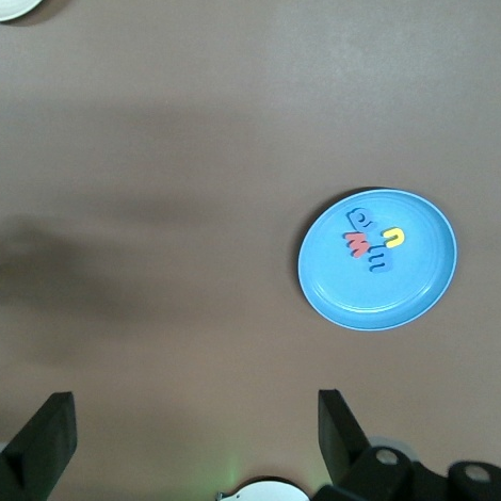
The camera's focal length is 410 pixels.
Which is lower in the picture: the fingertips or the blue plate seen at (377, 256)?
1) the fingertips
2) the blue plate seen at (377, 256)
1

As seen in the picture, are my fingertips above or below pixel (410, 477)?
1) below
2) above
2

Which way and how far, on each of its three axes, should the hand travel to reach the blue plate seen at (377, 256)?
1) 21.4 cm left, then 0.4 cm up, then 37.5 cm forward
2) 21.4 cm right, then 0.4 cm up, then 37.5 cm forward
2

